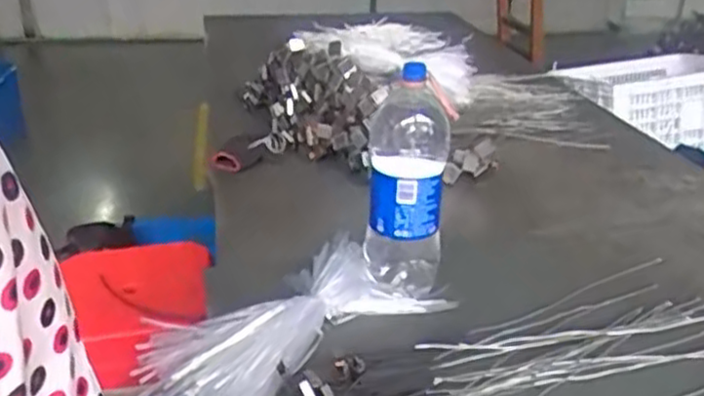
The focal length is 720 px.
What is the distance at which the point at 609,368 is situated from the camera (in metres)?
0.894

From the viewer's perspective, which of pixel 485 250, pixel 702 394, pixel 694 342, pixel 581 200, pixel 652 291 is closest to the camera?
pixel 702 394

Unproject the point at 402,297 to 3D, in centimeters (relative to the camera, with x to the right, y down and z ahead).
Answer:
(7.1, 13.9, 102.0)

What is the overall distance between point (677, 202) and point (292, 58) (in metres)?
0.865

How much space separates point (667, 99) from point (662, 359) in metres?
1.533

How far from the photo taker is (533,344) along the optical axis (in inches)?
35.85

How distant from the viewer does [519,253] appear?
1299mm

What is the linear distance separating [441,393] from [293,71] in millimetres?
957

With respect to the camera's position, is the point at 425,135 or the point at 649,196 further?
the point at 649,196

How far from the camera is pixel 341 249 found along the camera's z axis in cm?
107.2

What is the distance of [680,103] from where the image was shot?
220.6 centimetres

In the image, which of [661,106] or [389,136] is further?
[661,106]

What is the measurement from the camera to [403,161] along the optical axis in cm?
94.1

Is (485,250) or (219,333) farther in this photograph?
(485,250)

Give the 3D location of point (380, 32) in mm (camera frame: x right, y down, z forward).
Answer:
(98, -560, 2455)

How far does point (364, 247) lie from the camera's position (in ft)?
3.464

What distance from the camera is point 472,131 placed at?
1.680m

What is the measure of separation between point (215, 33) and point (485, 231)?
1614 millimetres

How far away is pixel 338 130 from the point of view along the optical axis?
1.436 meters

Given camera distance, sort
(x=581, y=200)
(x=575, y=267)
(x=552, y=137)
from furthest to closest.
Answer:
(x=552, y=137)
(x=581, y=200)
(x=575, y=267)

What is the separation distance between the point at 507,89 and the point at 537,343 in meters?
1.213

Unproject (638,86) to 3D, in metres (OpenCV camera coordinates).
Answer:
(0.750, -0.293, 1.899)

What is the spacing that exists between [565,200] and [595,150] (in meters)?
0.134
